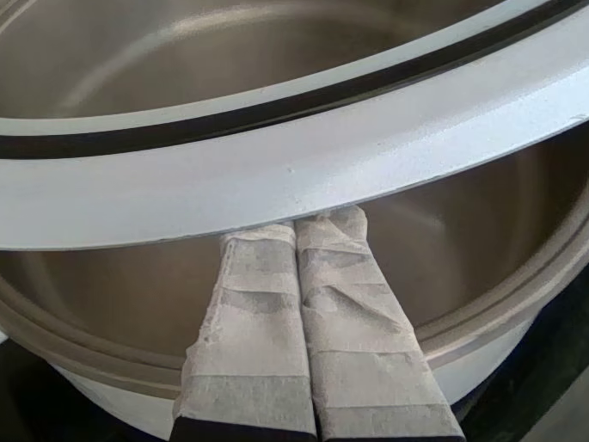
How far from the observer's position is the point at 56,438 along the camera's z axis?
0.268 metres

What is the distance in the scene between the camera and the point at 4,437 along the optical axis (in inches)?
10.56

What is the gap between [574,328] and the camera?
30.7cm

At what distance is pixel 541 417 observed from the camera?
10.95 inches

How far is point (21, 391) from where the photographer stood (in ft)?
0.922

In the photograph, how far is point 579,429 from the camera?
0.900ft

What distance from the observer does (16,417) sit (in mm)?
274

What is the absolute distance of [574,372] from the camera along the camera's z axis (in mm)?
291
